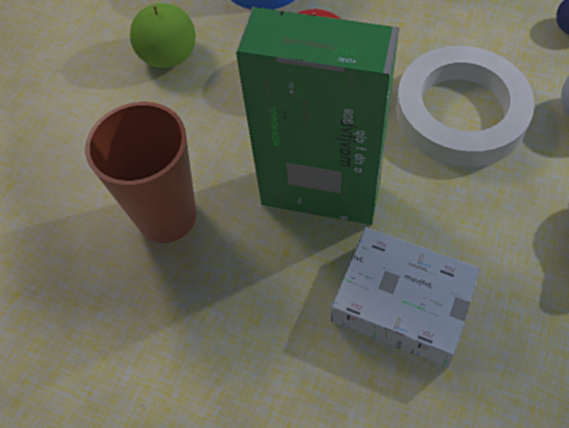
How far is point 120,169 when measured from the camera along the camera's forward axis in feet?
1.680

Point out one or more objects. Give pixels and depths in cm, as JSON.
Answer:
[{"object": "cup", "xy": [143, 154], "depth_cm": 52.1}, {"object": "box", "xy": [405, 296], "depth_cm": 48.1}]

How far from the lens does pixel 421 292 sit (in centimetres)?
48.2

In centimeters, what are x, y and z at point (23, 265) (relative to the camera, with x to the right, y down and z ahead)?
(-20.4, 4.0, 54.3)

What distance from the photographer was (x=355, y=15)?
655 mm

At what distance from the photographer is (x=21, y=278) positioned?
0.538m

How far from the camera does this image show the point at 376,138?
0.438 metres

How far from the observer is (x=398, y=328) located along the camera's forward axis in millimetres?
471

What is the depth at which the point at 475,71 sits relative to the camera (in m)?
0.595

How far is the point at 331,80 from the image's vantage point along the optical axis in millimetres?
396
